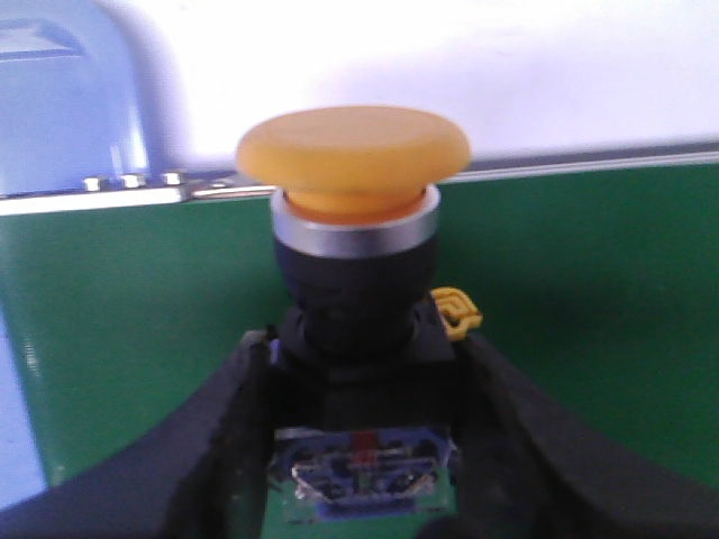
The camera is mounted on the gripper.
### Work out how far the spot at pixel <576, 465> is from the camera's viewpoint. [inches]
roughly 2.8 in

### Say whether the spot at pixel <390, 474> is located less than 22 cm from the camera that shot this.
yes

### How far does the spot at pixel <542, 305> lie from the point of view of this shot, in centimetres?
roughly 18.8 cm

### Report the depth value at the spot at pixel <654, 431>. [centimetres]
roughly 19.4 cm

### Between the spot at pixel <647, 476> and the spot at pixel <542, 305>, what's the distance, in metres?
roughly 0.123 m

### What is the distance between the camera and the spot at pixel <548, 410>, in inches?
roughly 3.4 in

